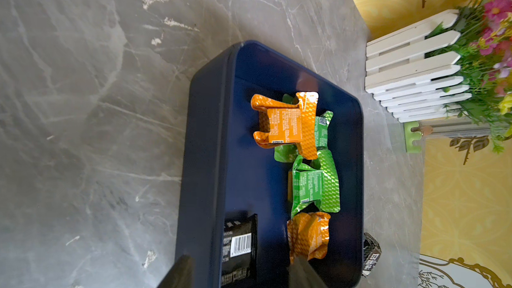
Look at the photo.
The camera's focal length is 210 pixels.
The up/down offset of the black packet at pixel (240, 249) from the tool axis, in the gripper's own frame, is 6 centimetres down.
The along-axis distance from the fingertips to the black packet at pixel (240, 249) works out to 6 centimetres.
